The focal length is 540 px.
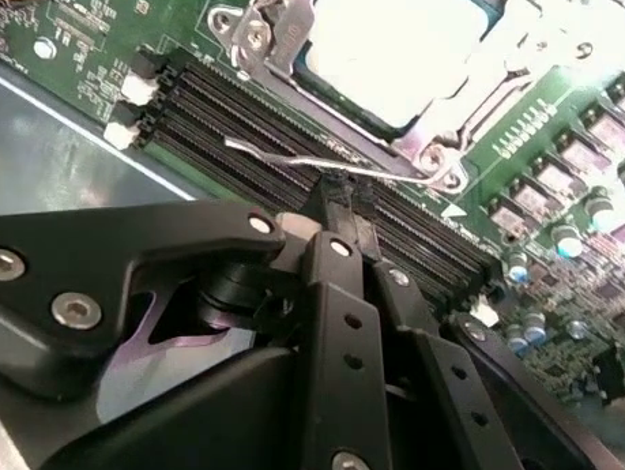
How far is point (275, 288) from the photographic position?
0.111m

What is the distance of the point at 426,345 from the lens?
0.098 metres

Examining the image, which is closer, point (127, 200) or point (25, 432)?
point (25, 432)

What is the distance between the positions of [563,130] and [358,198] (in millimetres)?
71

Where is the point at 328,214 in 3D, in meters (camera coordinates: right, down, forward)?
(0.004, -0.005, 0.140)

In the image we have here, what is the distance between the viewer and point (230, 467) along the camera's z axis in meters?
0.064

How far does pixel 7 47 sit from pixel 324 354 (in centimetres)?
18.4

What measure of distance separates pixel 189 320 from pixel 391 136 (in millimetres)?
102

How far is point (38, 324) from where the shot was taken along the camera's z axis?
0.065m

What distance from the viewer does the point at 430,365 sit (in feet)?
0.302

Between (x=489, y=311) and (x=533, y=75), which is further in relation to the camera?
(x=489, y=311)

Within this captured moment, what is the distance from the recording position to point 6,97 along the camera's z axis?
0.632ft

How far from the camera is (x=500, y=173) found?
185mm

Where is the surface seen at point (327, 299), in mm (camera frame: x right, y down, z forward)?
(3, 11, 94)

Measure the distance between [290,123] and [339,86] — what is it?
0.087ft

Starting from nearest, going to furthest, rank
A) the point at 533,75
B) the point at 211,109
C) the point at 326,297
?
the point at 326,297, the point at 533,75, the point at 211,109

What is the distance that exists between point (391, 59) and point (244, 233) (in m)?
0.084

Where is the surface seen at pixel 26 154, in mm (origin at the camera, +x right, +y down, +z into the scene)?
(-98, -28, 181)

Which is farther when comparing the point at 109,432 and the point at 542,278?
the point at 542,278

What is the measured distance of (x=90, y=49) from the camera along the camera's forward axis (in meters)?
0.189

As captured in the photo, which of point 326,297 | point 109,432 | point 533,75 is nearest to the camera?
point 109,432

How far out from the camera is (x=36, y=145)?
0.186 metres

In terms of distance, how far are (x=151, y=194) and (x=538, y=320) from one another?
0.158 metres
